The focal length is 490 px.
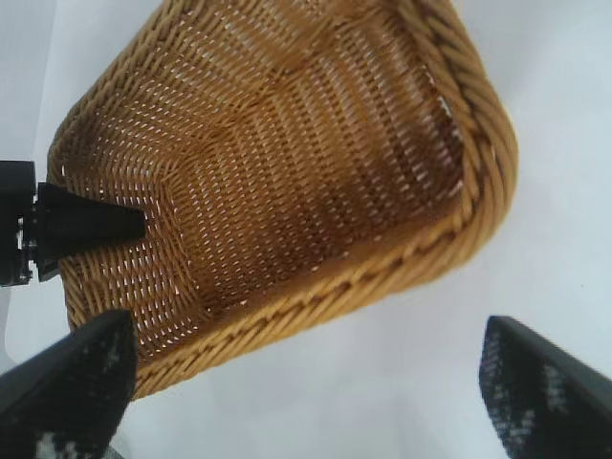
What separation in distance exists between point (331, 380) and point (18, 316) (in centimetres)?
46.7

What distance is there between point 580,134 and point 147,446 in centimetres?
42.9

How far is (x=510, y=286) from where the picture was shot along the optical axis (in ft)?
0.93

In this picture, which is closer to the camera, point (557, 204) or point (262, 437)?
point (557, 204)

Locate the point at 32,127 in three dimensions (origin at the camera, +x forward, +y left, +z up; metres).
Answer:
(0.653, 0.364, 0.121)

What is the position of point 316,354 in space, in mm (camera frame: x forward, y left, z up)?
(354, -5, -98)

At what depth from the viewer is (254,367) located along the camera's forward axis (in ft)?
1.26

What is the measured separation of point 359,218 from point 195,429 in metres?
0.24

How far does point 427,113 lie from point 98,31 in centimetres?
46.6

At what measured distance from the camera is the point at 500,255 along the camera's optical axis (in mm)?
289

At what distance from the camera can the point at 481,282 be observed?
29.3 cm

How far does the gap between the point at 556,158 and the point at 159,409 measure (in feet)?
1.25

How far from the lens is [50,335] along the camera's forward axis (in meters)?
0.57

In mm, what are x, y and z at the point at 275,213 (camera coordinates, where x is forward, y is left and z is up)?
(359, 24, 4)

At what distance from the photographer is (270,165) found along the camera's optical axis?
0.37 metres

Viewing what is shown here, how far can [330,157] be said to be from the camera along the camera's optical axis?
1.098ft

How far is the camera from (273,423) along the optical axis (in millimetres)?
369

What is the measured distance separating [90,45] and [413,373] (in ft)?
1.75

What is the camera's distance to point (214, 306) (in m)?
0.38

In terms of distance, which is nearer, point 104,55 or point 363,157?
point 363,157

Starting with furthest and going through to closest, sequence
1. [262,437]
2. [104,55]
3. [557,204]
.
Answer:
[104,55] → [262,437] → [557,204]

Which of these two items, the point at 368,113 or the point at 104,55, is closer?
the point at 368,113

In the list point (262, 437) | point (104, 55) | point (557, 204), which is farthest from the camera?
point (104, 55)
